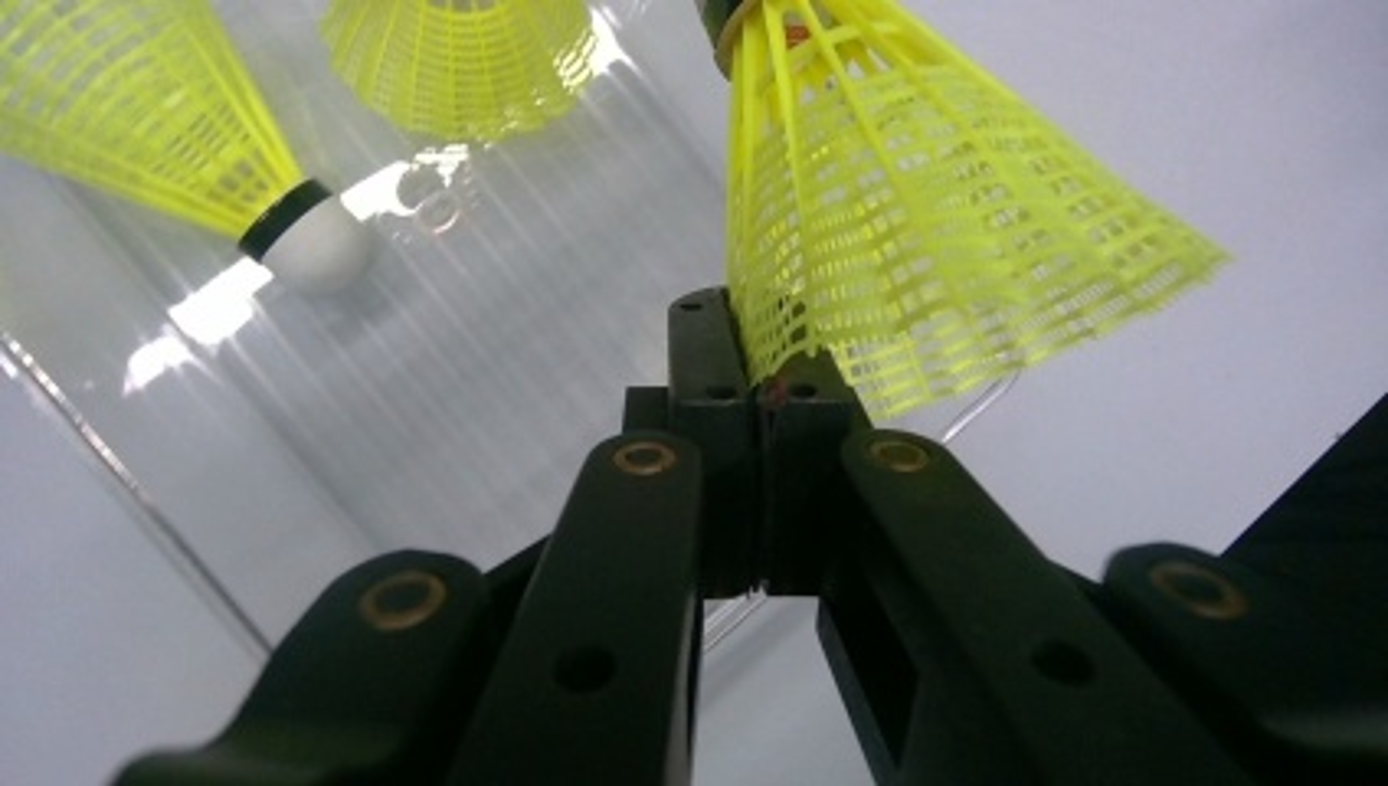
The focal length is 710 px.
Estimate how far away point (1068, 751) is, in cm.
4.6
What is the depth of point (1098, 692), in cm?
5.0
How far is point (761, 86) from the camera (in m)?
0.100
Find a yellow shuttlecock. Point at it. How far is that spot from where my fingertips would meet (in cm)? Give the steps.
Where the fingertips would meet: pixel (725, 362), depth ≈ 10.8 cm
Yellow shuttlecock: pixel (469, 70), depth ≈ 19.3 cm
Ahead = object depth - fingertip depth = 19.3 - 10.8 = 8.5 cm
Right of the fingertips ≈ -6.6 cm
Down from the fingertips ≈ -8.4 cm
Straight-line distance = √(ahead² + right² + down²) = √(8.5² + (-6.6)² + (-8.4)²) = 13.7 cm
